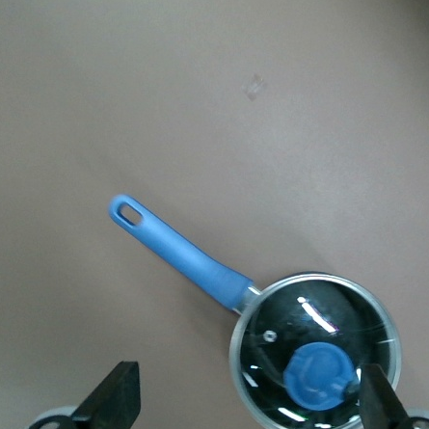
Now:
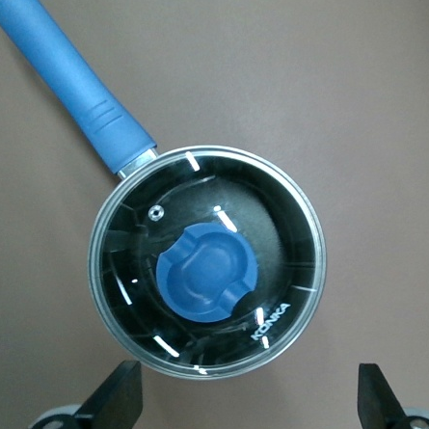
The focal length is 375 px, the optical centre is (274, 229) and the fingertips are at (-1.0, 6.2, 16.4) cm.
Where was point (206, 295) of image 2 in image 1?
[320, 389]
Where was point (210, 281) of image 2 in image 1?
[322, 380]
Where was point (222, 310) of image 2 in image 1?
[334, 399]
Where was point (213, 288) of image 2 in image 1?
[324, 384]
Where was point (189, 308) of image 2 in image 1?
[312, 401]
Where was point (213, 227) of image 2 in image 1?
[315, 346]
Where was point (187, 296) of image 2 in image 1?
[309, 393]
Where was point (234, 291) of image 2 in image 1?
[339, 382]
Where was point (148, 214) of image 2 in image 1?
[264, 337]
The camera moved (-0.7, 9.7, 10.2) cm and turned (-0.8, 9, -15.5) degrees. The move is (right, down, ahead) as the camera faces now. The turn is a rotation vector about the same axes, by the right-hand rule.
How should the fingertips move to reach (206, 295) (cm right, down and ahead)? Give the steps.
Same point in image 1: (320, 389)
Lens distortion: small
Corrected for the turn = (320, 389) rotated by (0.8, -9, 15.5) degrees = (218, 382)
Shift in y = 382 - 295 = 87 px
Pixels from centre = 382 - 229 = 153 px
Depth = (focal length × move down - pixels from centre × move ahead) / shift = (375 × 9.7 - 153 × 10.2) / 87 = (3637.5 - 1560.6) / 87 = 2076.9 / 87 = 23.9 cm
Right of the camera = (x - centre x) × depth / focal length = (206 - 274) × 23.9 / 375 = -4.3 cm
Down from the camera = (y - centre y) × depth / focal length = (295 - 229) × 23.9 / 375 = 4.2 cm
From the fingertips = (right, down, depth) - fingertips = (-4.3, 4.2, 23.9) - (-1.0, 6.2, 16.4) = (-3.3, -2.0, 7.5) cm
Between the fingers? no
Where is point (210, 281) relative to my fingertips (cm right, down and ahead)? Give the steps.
Same point in image 1: (322, 380)
Lens distortion: small
Corrected for the turn = (322, 380) rotated by (0.8, -9, 15.5) degrees = (222, 373)
Shift in y = 373 - 281 = 92 px
Pixels from centre = 373 - 229 = 144 px
Depth = (focal length × move down - pixels from centre × move ahead) / shift = (375 × 9.7 - 144 × 10.2) / 92 = (3637.5 - 1468.8) / 92 = 2168.7 / 92 = 23.6 cm
Right of the camera = (x - centre x) × depth / focal length = (210 - 274) × 23.6 / 375 = -4.0 cm
Down from the camera = (y - centre y) × depth / focal length = (281 - 229) × 23.6 / 375 = 3.3 cm
From the fingertips = (right, down, depth) - fingertips = (-4.0, 3.3, 23.6) - (-1.0, 6.2, 16.4) = (-3.0, -2.9, 7.2) cm
Between the fingers? no
